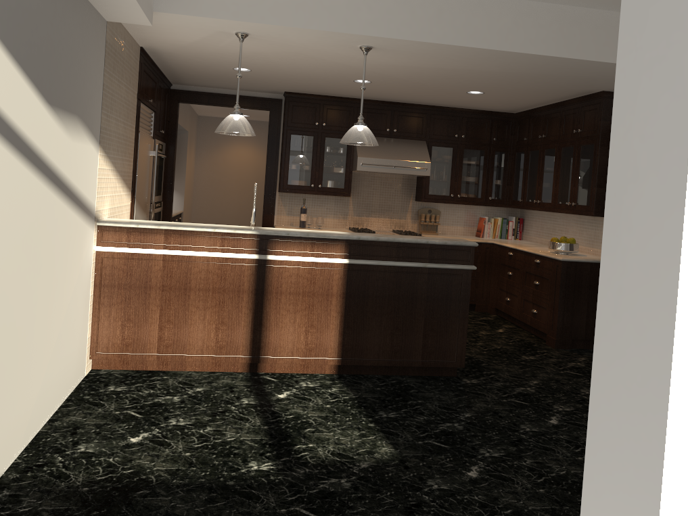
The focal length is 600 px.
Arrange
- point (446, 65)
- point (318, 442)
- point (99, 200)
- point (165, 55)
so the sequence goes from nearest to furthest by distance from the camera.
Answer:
point (318, 442) → point (99, 200) → point (446, 65) → point (165, 55)

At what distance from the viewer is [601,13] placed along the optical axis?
15.0ft

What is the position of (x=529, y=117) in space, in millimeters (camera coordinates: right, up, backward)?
(2330, 1766, -7376)

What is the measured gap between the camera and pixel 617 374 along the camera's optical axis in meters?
0.81

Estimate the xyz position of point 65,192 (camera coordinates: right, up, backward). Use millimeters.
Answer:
(-1618, 382, -3455)

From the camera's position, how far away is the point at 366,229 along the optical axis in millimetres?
7588

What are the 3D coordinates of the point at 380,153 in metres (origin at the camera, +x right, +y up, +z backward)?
(0.45, 1.29, -7.31)

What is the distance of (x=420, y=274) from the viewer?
468 centimetres

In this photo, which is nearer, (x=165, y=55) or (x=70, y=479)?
(x=70, y=479)

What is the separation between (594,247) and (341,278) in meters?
3.31

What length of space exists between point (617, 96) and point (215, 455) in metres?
2.94

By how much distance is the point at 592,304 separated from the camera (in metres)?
6.07

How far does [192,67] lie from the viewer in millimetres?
6051

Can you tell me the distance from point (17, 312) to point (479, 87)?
189 inches

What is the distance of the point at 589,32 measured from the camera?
4.57 m

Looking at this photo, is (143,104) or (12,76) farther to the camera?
(143,104)

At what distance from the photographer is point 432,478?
3173 mm

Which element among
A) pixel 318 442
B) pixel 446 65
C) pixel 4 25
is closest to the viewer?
pixel 4 25

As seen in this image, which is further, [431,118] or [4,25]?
[431,118]

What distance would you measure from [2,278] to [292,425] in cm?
184

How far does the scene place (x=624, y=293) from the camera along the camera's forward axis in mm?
799

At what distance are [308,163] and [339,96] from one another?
93 cm

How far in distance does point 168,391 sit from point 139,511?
1477mm
